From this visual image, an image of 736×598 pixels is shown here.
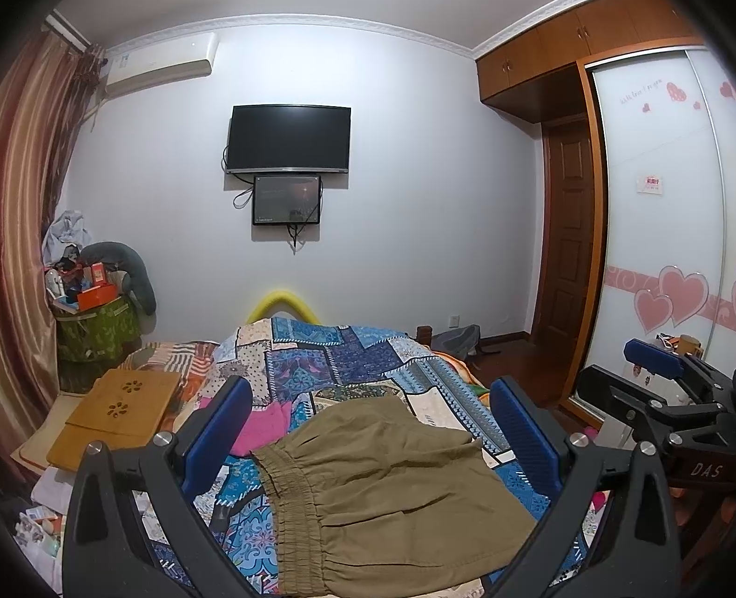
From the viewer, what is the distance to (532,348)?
2.195 m

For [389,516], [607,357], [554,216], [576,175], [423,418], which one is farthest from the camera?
[554,216]

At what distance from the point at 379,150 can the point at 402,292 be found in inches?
37.48

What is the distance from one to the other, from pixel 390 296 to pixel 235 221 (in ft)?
3.597

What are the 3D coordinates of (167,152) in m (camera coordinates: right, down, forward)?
(-1.217, -0.885, 1.247)

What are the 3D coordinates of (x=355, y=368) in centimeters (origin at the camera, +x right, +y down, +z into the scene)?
(-3.7, 21.1, 86.0)

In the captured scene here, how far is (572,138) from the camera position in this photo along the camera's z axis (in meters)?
1.561

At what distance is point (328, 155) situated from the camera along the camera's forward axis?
149.6 centimetres

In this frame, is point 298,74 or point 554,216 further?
point 554,216

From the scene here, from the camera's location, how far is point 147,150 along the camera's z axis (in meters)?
1.193

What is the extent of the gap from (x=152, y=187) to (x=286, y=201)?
34.93 inches

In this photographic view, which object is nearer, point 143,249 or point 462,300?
point 143,249

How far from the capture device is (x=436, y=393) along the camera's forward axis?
694 millimetres

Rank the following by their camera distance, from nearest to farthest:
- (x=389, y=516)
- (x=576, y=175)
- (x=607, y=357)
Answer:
1. (x=389, y=516)
2. (x=607, y=357)
3. (x=576, y=175)

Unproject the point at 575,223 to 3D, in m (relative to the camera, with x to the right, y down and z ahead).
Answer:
(1.611, -0.581, 1.738)

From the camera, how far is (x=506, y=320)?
2.306m

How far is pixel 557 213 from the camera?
1905 mm

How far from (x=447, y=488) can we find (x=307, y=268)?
150.0cm

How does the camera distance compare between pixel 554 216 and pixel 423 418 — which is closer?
pixel 423 418

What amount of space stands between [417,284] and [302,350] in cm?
121.3

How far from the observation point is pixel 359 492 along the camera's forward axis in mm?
334

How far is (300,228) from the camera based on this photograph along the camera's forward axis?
162.4 centimetres

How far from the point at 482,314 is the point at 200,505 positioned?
224.8 centimetres
